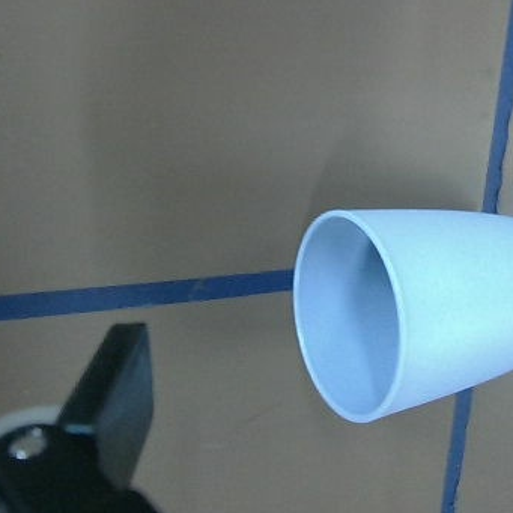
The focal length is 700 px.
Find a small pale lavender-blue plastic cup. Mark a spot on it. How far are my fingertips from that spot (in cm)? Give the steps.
Where the fingertips would meet: pixel (359, 344), depth ≈ 15.9 cm
Small pale lavender-blue plastic cup: pixel (421, 304), depth ≈ 23.5 cm
Forward = object depth - fingertip depth = 23.5 - 15.9 = 7.6 cm
Right of the fingertips ≈ 2.6 cm
Down from the fingertips ≈ 0.5 cm
Total distance = √(forward² + right² + down²) = √(7.6² + 2.6² + 0.5²) = 8.0 cm
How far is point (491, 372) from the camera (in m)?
0.268
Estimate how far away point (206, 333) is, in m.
0.290
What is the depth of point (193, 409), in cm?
29.5
